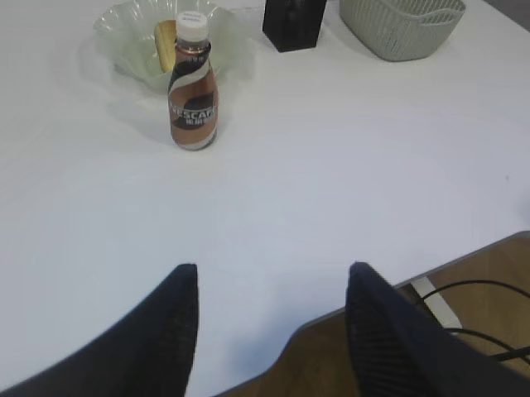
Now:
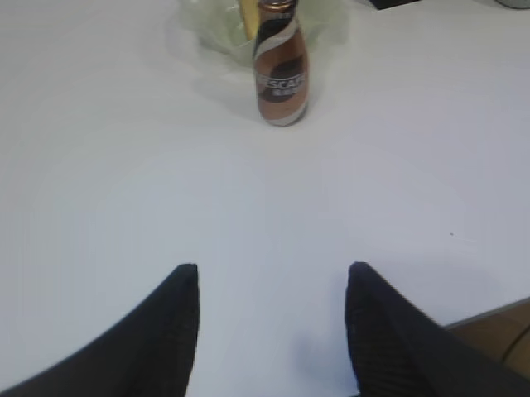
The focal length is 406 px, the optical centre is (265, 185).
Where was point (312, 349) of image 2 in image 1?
[217, 347]
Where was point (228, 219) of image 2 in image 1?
[142, 235]
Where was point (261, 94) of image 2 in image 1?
[174, 122]
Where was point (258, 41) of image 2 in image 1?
[174, 78]
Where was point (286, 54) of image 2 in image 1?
[199, 90]
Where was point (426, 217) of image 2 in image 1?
[314, 232]
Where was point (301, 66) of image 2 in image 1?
[212, 101]
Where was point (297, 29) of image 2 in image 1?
[209, 70]
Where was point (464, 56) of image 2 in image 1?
[346, 99]
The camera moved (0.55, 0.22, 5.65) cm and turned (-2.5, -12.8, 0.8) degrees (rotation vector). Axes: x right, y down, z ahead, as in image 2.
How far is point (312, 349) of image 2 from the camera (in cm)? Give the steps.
In image 1: (217, 347)
Lens distortion: small
With the camera's turn undone = (217, 347) rotated by (2.5, 12.8, -0.8) degrees = (310, 327)
Disparity in y = 327 - 349 = -22 px
Pixels from centre = 327 - 185 = 142 px
Depth = (focal length * move down - pixels from centre * move ahead) / disparity = (406 * 0.22 - 142 * 5.65) / (-22) = (89.32 - 802.3) / (-22) = -712.98 / (-22) = 32.4 cm
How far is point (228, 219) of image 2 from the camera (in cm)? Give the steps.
In image 1: (142, 235)
Lens distortion: small
With the camera's turn undone = (142, 235) rotated by (2.5, 12.8, -0.8) degrees = (237, 216)
Disparity in x = 237 - 228 = 9 px, too small to triangulate
Estimated depth: about 39.3 cm
